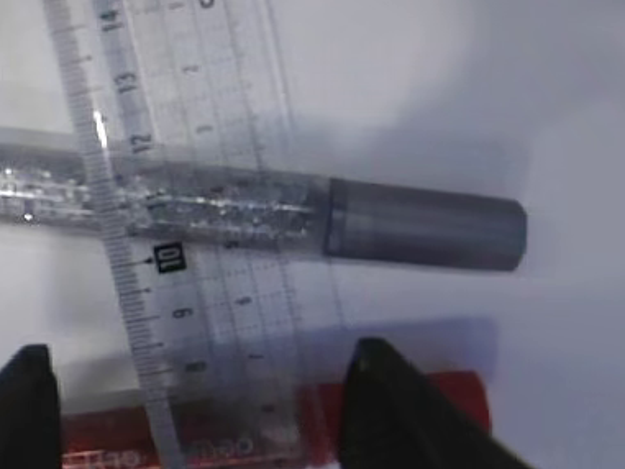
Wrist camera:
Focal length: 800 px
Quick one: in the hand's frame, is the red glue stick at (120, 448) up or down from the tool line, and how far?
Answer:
Down: 0.028 m
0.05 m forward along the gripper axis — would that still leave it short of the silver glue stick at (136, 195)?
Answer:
No
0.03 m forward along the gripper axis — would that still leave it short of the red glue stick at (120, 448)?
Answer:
No
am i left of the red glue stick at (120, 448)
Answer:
No
